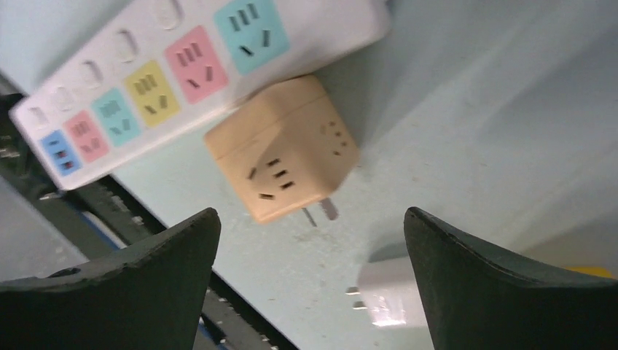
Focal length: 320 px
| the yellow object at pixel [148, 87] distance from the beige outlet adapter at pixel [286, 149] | 112mm |
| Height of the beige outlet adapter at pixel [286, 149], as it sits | 57mm |
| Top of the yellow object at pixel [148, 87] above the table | 30mm |
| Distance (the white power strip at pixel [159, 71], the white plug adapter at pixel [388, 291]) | 192mm |
